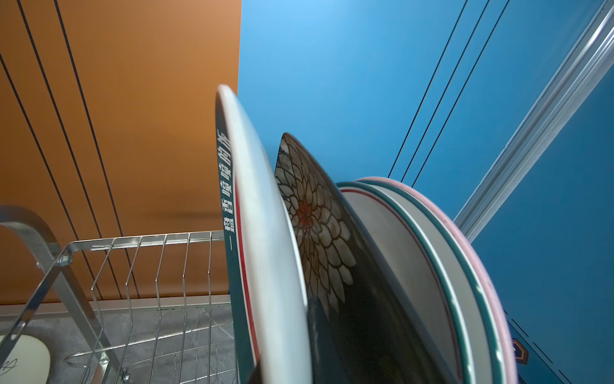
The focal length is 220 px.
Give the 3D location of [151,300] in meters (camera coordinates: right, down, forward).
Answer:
(-0.349, 0.254, 0.508)

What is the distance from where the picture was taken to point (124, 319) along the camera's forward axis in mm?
452

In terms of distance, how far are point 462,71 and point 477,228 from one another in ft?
1.24

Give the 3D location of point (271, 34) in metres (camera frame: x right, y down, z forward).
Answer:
(-0.039, -0.196, 0.297)

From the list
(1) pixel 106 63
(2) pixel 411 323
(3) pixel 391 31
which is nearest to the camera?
(2) pixel 411 323

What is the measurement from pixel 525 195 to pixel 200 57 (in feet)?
2.22

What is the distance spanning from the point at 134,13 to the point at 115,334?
0.53 meters

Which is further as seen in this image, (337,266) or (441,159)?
(441,159)

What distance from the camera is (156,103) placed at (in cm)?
31.6

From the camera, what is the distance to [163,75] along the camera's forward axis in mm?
299

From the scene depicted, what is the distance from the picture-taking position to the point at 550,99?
41.7 cm

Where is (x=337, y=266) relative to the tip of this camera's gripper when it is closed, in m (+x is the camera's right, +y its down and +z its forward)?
(0.019, -0.014, 0.009)

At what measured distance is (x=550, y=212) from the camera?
42.9 cm

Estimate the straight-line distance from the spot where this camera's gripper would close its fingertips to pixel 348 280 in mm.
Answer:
25

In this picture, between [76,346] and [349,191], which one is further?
[76,346]

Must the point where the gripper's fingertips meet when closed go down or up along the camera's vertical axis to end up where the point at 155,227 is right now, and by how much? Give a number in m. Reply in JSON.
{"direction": "down", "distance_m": 0.024}

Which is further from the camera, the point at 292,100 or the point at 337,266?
the point at 292,100

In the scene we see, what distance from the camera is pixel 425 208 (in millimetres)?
136

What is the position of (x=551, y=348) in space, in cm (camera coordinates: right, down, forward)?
(48.5, 29.3, 41.5)

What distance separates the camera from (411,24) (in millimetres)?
323

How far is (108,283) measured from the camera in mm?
474

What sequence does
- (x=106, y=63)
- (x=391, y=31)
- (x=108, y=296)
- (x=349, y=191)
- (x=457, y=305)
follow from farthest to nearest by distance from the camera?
1. (x=108, y=296)
2. (x=391, y=31)
3. (x=106, y=63)
4. (x=349, y=191)
5. (x=457, y=305)

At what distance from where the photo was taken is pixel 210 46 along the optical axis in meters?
0.29

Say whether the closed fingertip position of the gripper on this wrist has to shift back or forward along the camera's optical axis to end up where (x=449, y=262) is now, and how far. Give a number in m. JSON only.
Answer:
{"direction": "forward", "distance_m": 0.023}

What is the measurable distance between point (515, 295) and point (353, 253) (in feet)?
2.04

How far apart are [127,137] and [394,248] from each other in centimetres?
39.3

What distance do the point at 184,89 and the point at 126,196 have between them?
21.3cm
